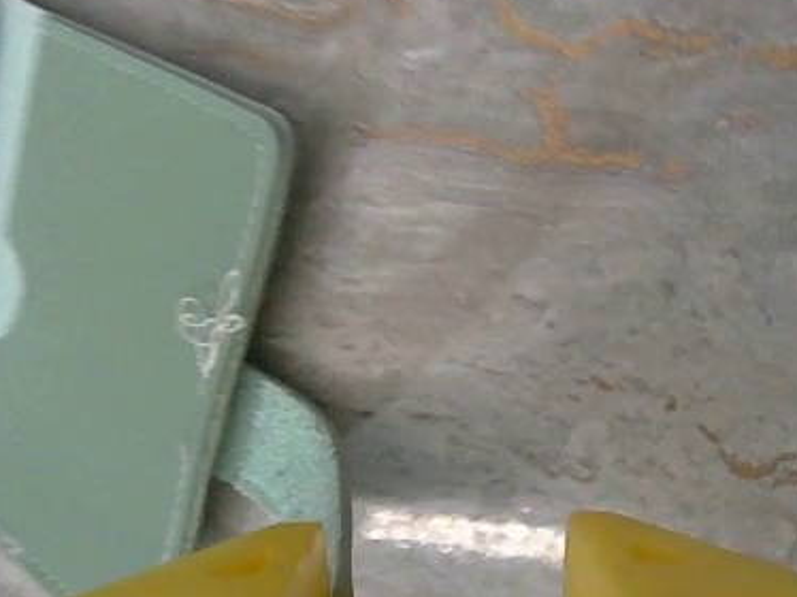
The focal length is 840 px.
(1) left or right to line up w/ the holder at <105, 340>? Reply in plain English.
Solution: The holder at <105, 340>? left.
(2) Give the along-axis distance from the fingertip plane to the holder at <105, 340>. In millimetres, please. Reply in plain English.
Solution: Roughly 54 mm.
